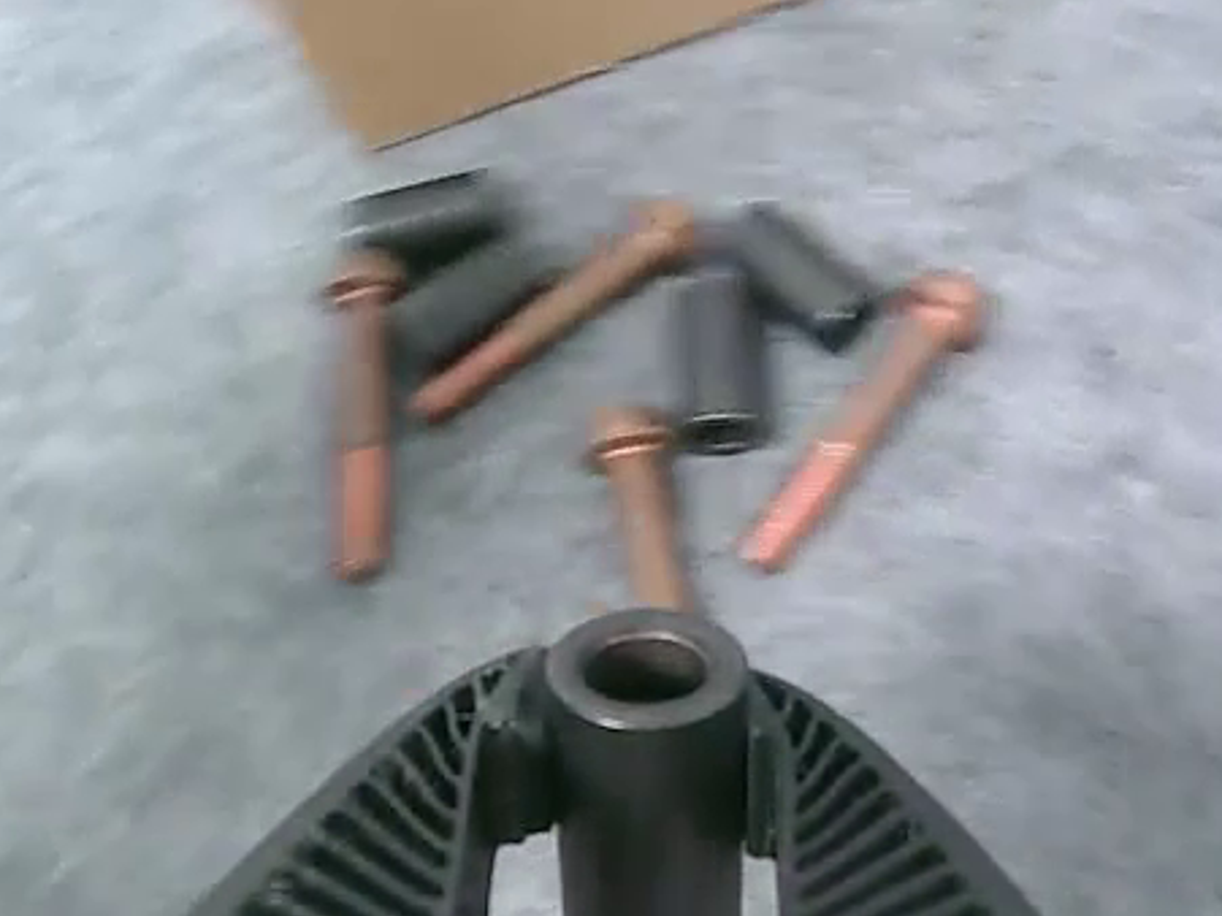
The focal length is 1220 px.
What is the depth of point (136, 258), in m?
0.301
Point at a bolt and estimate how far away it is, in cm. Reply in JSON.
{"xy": [944, 310], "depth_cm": 25.3}
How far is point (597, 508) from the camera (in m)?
0.258
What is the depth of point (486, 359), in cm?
26.7
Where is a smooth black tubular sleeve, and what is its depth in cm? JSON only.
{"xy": [713, 315], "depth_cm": 25.8}
